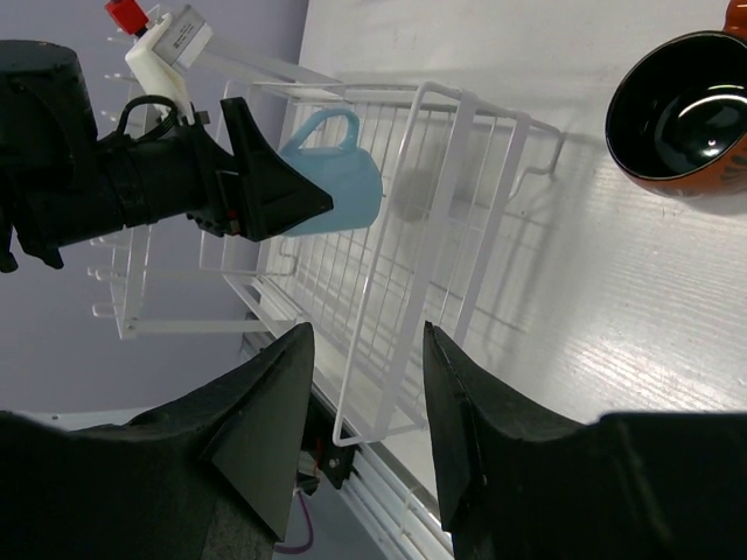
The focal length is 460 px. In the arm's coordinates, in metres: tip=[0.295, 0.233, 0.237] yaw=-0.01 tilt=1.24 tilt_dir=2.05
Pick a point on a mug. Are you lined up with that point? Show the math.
Mug: pixel (675, 128)
Going straight down, the gripper lands at: (676, 332)
Gap right in the picture ≈ 0.018 m
Gap up in the picture ≈ 0.118 m
Picture right, in the arm's axes = (cos(yaw), sin(yaw)) = (cos(-0.01), sin(-0.01)) = (1.000, -0.010)
Picture up, in the arm's axes = (-sin(yaw), cos(yaw)) = (0.010, 1.000)
Move = gap right · picture right + gap up · picture up = 0.018 · (1.000, -0.010) + 0.118 · (0.010, 1.000) = (0.019, 0.118) m
New position = tip + move = (0.295, 0.233) + (0.019, 0.118) = (0.314, 0.351) m
Distance to move = √(0.019² + 0.118²) = 0.120 m
Lined up (within 0.02 m)? 0.120 ≥ 0.02, so no
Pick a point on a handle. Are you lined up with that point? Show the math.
Handle: pixel (348, 145)
Going straight down, the gripper lands at: (676, 332)
Gap right in the picture ≈ -0.231 m
Gap up in the picture ≈ 0.174 m
Picture right, in the arm's axes = (cos(yaw), sin(yaw)) = (cos(-0.01), sin(-0.01)) = (1.000, -0.010)
Picture up, in the arm's axes = (-sin(yaw), cos(yaw)) = (0.010, 1.000)
Move = gap right · picture right + gap up · picture up = -0.231 · (1.000, -0.010) + 0.174 · (0.010, 1.000) = (-0.229, 0.176) m
New position = tip + move = (0.295, 0.233) + (-0.229, 0.176) = (0.066, 0.409) m
Distance to move = √((-0.229)² + 0.176²) = 0.289 m
Lined up (within 0.02 m)? 0.289 ≥ 0.02, so no
